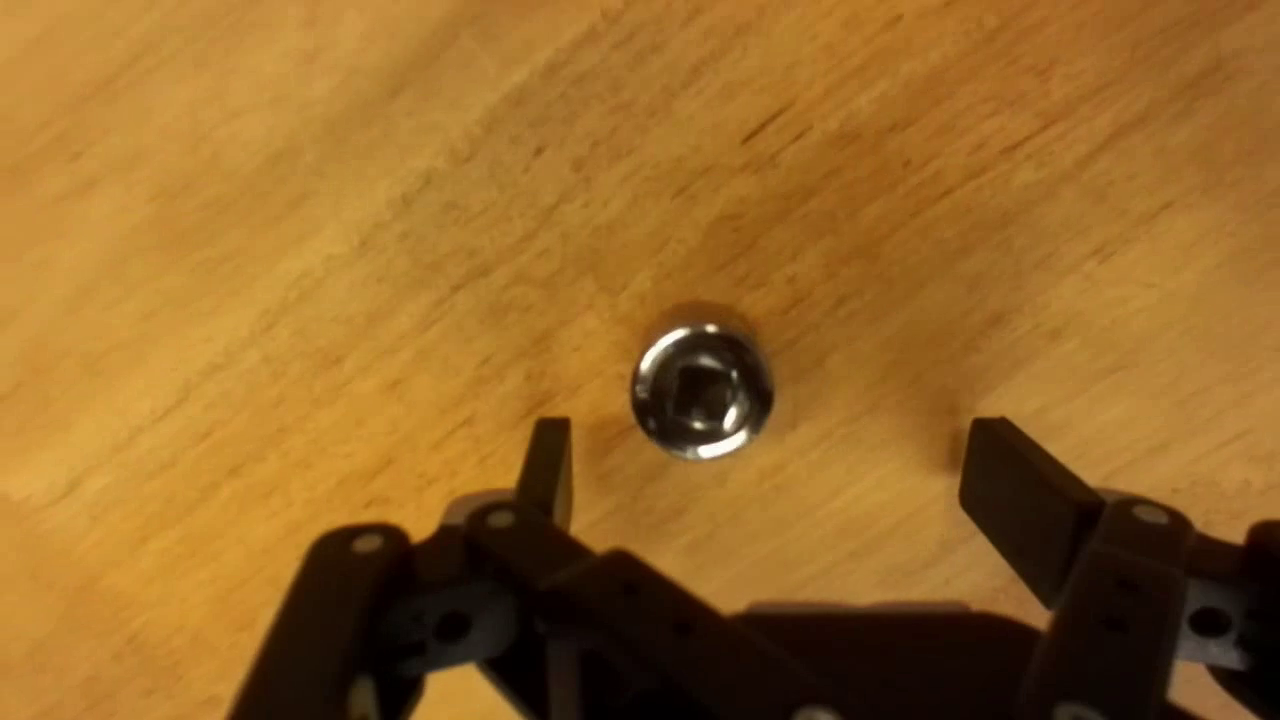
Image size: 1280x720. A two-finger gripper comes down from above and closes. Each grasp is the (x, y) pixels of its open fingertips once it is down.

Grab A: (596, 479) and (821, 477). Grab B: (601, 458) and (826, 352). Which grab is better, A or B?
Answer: B

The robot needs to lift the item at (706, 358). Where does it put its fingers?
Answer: [[582, 392], [822, 375]]

